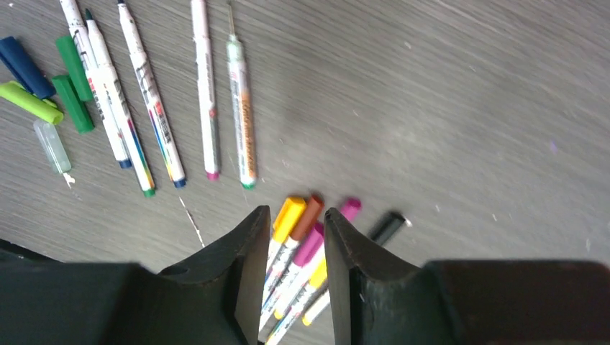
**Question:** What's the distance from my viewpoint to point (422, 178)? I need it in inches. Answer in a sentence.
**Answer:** Point (422, 178) appears at a camera distance of 9 inches.

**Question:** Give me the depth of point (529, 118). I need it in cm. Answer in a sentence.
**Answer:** Relative to the camera, point (529, 118) sits at a depth of 21 centimeters.

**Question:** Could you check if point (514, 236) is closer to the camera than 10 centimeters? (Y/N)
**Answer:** N

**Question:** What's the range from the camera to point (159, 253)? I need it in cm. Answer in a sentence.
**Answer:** In this image, the depth of point (159, 253) is roughly 28 centimeters.

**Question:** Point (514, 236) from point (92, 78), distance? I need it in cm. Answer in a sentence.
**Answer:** The actual distance between point (514, 236) and point (92, 78) is close to 33 centimeters.

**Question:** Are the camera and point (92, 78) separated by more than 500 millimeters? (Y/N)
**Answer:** N

